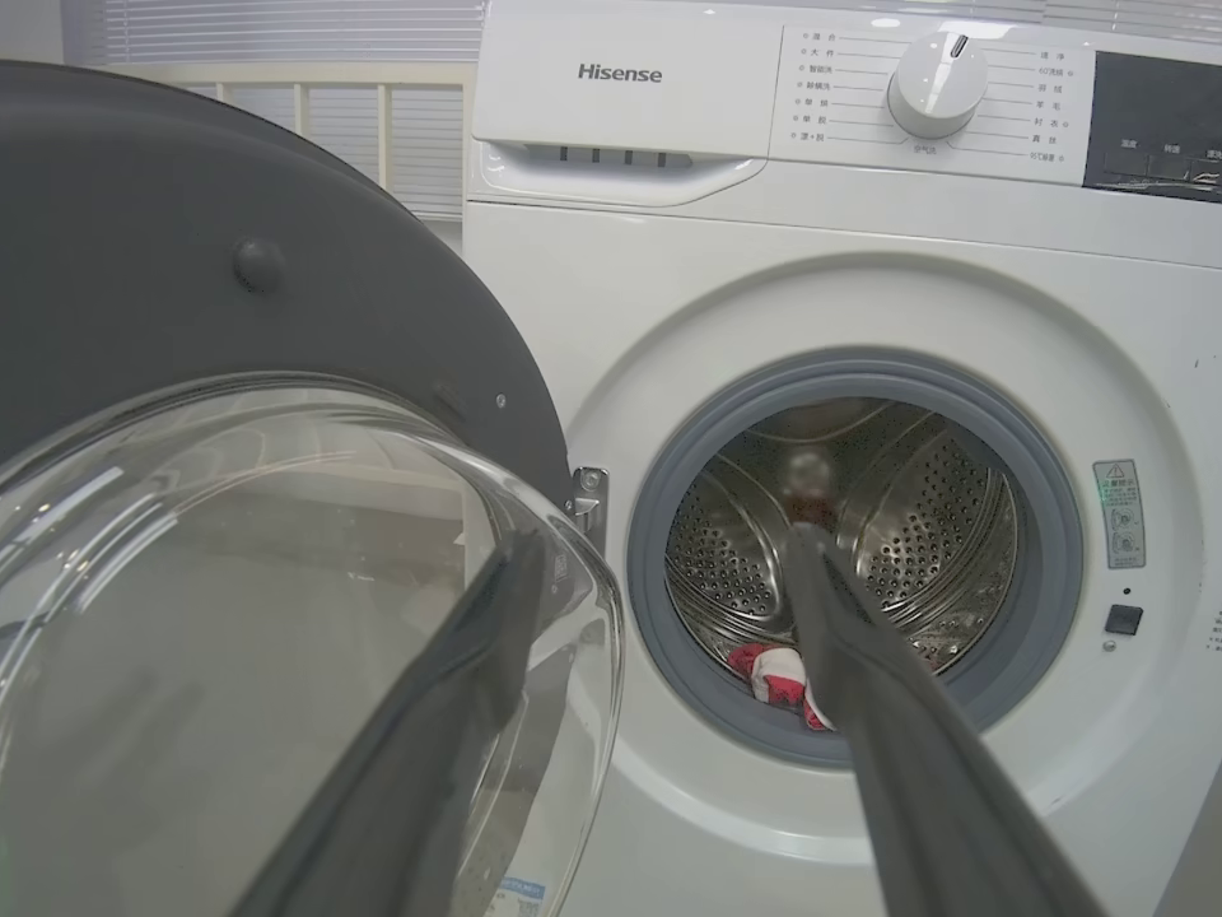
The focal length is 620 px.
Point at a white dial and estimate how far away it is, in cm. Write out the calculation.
Location: (942, 74)
Endpoints: (897, 64), (978, 105)
Apparent size = √((978 - 897)² + (105 - 64)²) = 91 px
Actual size ≈ 5.2 cm
Depth = focal length · actual size / apparent size = 620 · 5.2 / 91 = 35.4 cm
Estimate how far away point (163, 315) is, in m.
0.152
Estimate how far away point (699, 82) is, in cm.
38.0
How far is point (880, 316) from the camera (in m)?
0.403
